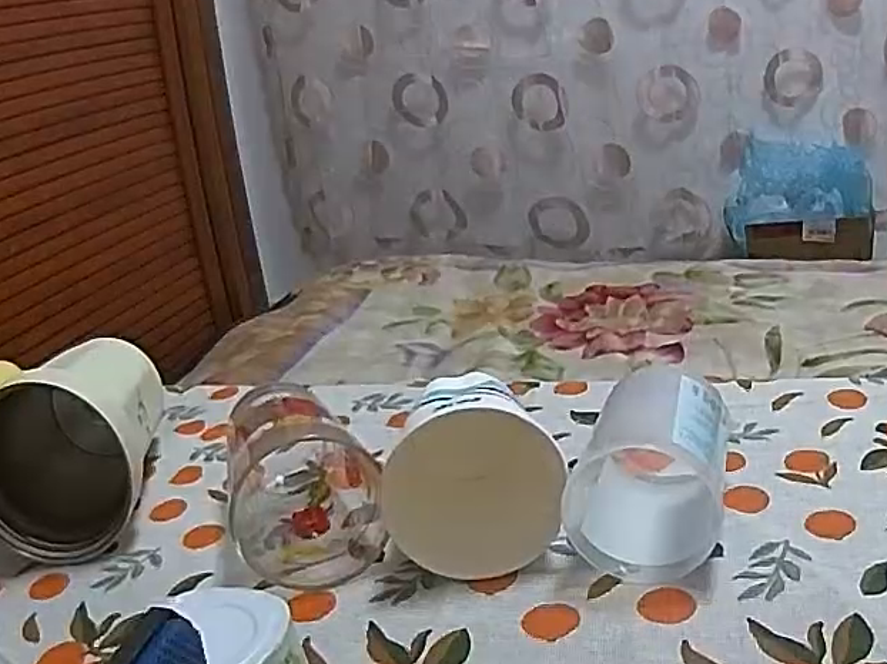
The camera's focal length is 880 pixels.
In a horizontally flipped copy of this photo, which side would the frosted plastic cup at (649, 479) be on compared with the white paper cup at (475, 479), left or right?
left
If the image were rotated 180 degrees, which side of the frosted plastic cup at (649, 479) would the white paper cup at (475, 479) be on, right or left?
right
